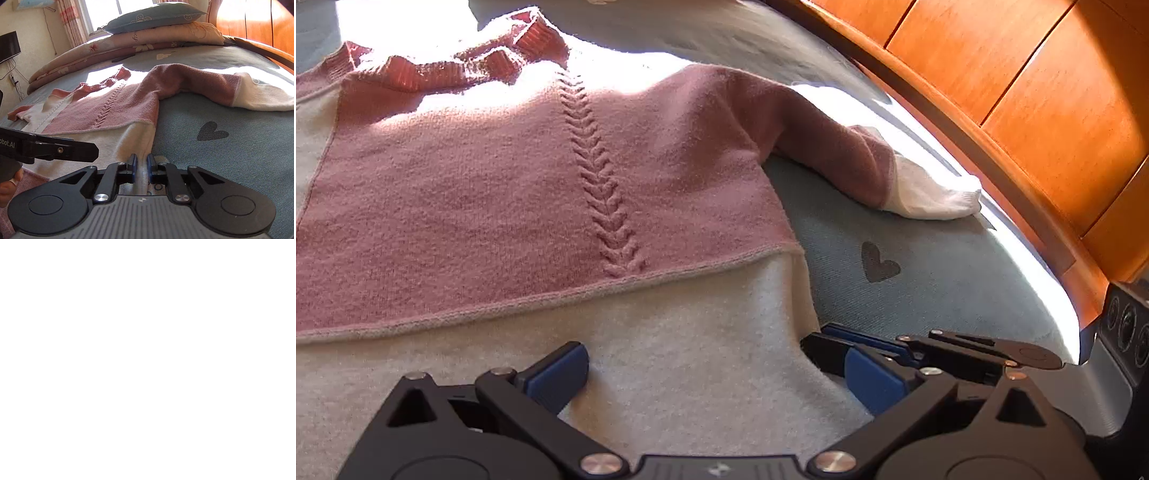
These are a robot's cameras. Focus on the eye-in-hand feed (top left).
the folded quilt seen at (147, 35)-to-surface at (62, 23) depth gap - 1.095 m
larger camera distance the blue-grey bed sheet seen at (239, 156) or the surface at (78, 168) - The surface at (78, 168)
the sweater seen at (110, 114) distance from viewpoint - 0.246 m
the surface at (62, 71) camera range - 1.016 m
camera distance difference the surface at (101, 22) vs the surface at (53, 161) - 1.877 m
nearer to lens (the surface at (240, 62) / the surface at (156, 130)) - The surface at (156, 130)
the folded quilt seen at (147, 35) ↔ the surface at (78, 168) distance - 0.889 m
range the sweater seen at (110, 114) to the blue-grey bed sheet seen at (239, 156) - 0.215 m
